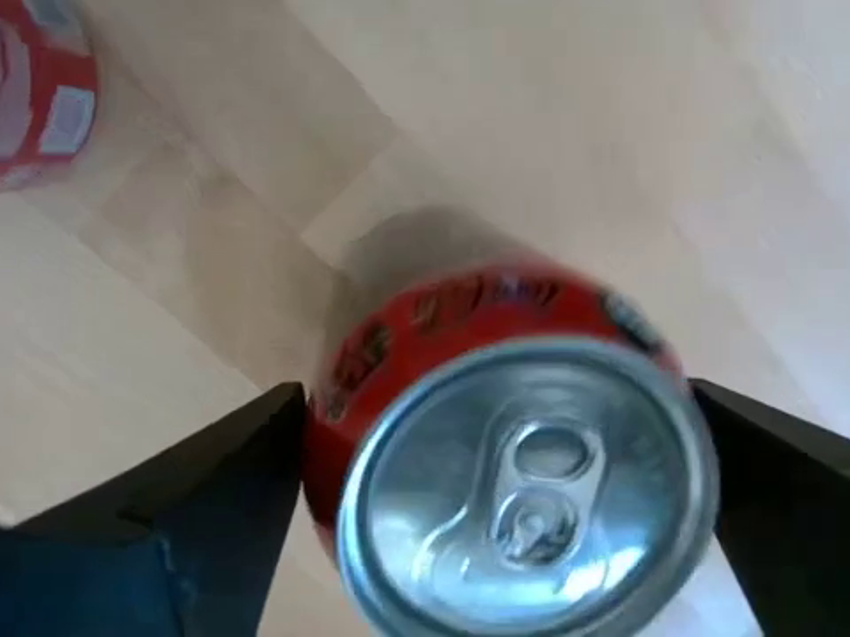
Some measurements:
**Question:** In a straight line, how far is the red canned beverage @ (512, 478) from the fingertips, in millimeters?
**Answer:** 23 mm

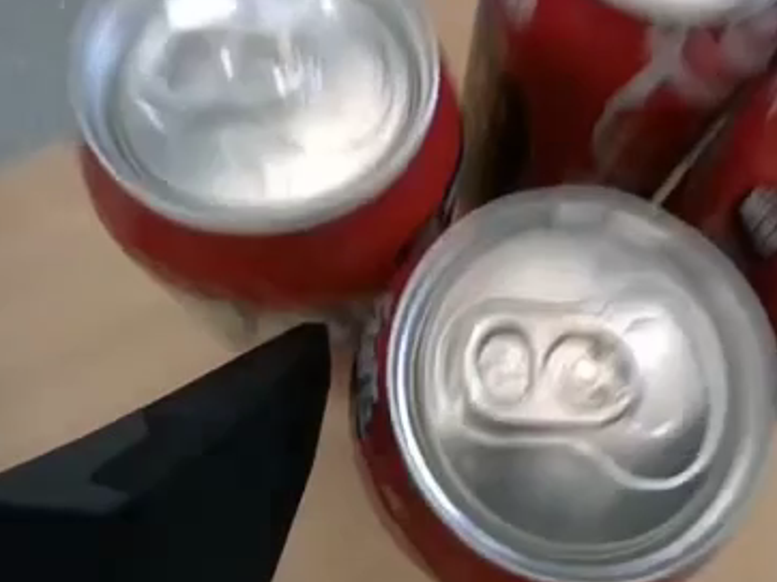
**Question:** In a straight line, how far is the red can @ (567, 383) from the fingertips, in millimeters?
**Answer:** 18 mm

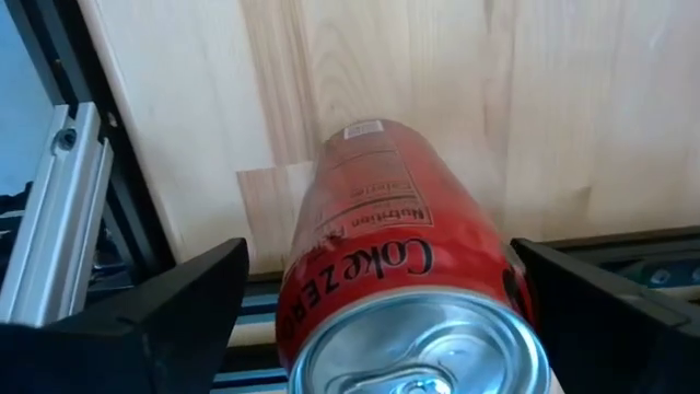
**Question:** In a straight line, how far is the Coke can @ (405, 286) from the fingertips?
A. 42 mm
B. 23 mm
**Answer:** A

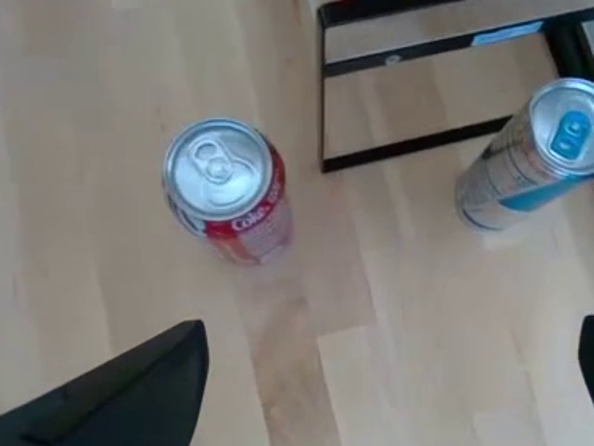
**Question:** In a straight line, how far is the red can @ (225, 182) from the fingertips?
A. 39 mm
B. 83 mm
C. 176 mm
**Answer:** C

